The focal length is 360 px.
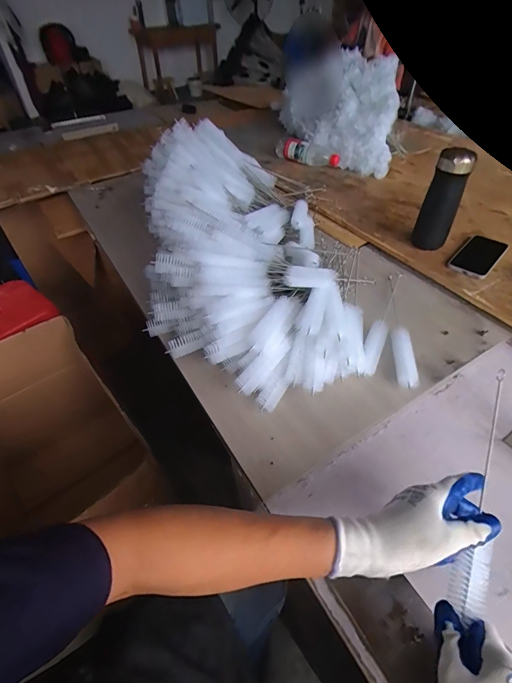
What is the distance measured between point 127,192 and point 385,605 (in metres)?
1.303

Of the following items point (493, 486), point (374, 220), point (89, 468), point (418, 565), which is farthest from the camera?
point (89, 468)

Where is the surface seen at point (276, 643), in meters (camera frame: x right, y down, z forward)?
(0.055, 0.801, 0.966)

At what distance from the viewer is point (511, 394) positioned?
0.609 m

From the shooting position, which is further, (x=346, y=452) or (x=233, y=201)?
(x=233, y=201)

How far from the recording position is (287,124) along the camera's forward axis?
148.9 cm

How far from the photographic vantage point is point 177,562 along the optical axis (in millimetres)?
332

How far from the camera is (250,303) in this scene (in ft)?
2.025

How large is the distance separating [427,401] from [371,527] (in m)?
0.321

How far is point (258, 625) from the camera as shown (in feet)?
1.771

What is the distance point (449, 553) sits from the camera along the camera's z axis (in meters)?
0.334

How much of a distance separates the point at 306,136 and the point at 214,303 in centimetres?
98.4

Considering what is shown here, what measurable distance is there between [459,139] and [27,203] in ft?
5.187

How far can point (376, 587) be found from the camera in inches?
16.23

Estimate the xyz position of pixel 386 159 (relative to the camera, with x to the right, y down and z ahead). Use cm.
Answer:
(40.9, -57.2, 114.0)

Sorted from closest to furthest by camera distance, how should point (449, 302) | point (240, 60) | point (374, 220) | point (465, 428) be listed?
point (465, 428)
point (449, 302)
point (374, 220)
point (240, 60)

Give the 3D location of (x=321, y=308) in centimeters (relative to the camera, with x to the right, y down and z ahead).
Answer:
(10.8, -5.4, 60.6)

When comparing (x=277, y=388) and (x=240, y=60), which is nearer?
(x=277, y=388)

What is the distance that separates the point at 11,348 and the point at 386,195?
118.8 cm

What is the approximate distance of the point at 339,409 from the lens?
21.79 inches

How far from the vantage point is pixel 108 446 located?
4.360 ft

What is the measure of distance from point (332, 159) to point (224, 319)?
0.881 m

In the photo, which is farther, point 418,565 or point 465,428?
point 465,428
